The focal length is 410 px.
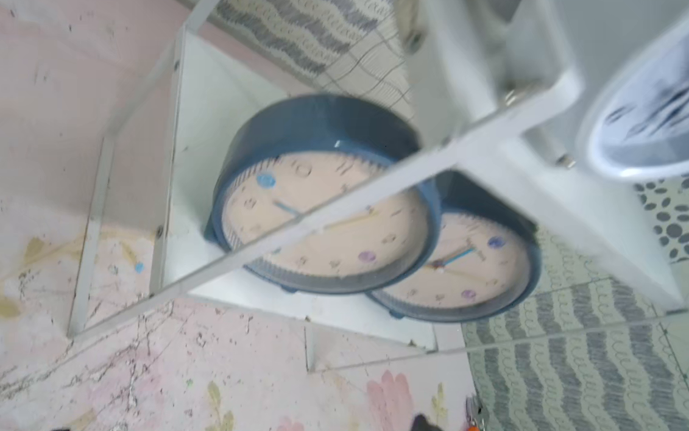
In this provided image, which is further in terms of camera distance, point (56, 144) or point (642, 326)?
point (642, 326)

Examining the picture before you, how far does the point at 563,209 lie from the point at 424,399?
1.840 ft

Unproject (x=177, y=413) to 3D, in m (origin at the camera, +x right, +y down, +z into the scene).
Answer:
(-0.153, 0.171, 0.351)

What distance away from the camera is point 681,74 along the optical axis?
14.6 centimetres

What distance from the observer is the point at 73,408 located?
28.3 cm

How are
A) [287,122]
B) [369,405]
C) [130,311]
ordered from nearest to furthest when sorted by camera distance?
[287,122] < [130,311] < [369,405]

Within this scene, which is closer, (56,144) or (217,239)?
(217,239)

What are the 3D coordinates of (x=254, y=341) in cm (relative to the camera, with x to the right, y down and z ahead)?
(-10.3, 13.3, 44.9)

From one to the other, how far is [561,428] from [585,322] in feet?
0.56

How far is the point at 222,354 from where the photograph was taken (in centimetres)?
41.0

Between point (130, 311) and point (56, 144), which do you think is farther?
point (56, 144)

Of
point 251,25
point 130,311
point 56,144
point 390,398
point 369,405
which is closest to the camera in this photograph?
point 130,311

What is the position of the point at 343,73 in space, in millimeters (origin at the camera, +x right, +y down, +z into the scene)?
(-11, -243, 776)

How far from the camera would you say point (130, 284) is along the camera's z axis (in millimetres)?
353

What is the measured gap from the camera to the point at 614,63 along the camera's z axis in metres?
0.13

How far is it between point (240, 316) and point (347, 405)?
7.44 inches

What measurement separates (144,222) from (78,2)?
0.25 metres

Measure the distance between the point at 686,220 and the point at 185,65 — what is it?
0.79 m

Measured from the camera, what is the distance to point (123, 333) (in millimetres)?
335

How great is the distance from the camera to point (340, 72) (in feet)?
2.53

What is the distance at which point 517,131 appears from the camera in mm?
119

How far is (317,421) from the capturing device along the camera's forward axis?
48.2 centimetres

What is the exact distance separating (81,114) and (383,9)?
0.49 m
